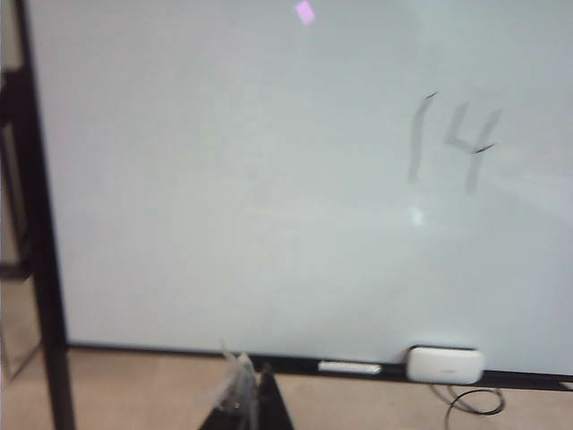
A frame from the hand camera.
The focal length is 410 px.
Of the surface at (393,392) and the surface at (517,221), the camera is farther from the surface at (393,392).
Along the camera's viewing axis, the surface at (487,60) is 568 millimetres out.
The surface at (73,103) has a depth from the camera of 569 millimetres.
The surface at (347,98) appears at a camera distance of 579 millimetres.
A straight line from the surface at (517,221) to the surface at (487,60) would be 255 millimetres long.
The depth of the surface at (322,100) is 579 millimetres.
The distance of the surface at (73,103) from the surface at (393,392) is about 1519 millimetres.
